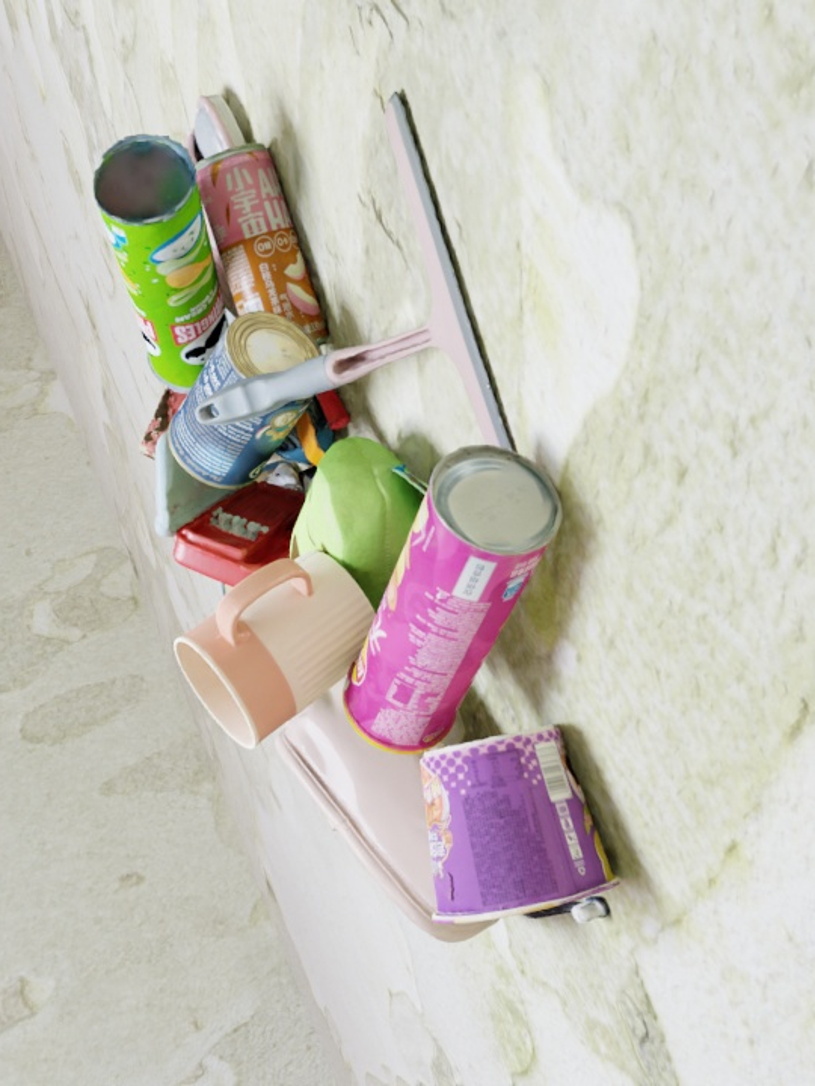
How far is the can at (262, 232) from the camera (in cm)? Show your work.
Opposite edges: (252, 144), (320, 343)
True size across the view ~ 15.1 cm
Size in the image = sqrt((320 - 252)**2 + (343 - 144)**2) = 210 px
Focal length ~ 1380 px
Depth = focal length * true size / size in the image = 1380 * 15.1 / 210 = 99.2 cm
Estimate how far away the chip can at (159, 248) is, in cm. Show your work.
Opposite edges: (116, 142), (194, 382)
True size across the view ~ 18.2 cm
Size in the image = sqrt((194 - 116)**2 + (382 - 142)**2) = 252 px
Depth = focal length * true size / size in the image = 1380 * 18.2 / 252 = 99.7 cm
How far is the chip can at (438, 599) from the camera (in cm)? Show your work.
Opposite edges: (518, 454), (374, 743)
True size across the view ~ 18.0 cm
Size in the image = sqrt((518 - 374)**2 + (743 - 454)**2) = 323 px
Depth = focal length * true size / size in the image = 1380 * 18.0 / 323 = 76.9 cm
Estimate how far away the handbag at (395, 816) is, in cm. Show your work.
Opposite edges: (311, 703), (482, 932)
True size across the view ~ 20.8 cm
Size in the image = sqrt((482 - 311)**2 + (932 - 703)**2) = 286 px
Depth = focal length * true size / size in the image = 1380 * 20.8 / 286 = 100.4 cm
